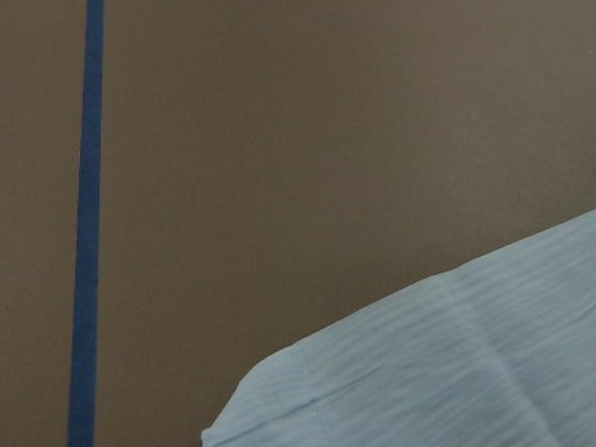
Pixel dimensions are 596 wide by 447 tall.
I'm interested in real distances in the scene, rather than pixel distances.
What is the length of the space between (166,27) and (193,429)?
0.240 m

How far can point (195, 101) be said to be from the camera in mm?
342

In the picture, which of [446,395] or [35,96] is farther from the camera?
[35,96]

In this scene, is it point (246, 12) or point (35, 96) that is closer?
point (35, 96)

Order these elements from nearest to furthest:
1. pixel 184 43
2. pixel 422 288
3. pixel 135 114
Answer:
pixel 422 288, pixel 135 114, pixel 184 43

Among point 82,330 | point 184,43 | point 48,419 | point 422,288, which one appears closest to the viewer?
point 48,419

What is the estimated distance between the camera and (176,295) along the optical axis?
27.9 cm

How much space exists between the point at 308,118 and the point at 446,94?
0.089 metres

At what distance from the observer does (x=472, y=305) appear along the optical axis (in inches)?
11.23

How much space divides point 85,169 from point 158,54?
0.090m

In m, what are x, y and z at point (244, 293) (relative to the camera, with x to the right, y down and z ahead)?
(-0.024, 0.033, 0.282)

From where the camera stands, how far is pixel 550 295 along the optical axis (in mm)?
291

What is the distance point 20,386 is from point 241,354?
0.293 feet

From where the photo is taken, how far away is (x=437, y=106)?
1.163 ft

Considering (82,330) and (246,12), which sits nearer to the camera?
(82,330)

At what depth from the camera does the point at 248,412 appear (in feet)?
0.823

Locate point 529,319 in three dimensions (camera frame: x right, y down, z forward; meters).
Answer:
(0.111, 0.046, 0.283)

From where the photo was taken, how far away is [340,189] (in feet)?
1.039

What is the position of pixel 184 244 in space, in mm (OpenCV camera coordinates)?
(-54, 10, 293)

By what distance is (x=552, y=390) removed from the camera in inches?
10.44

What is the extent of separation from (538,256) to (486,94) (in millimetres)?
114

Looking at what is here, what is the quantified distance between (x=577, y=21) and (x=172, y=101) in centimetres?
28.4

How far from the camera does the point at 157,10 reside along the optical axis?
0.379 m
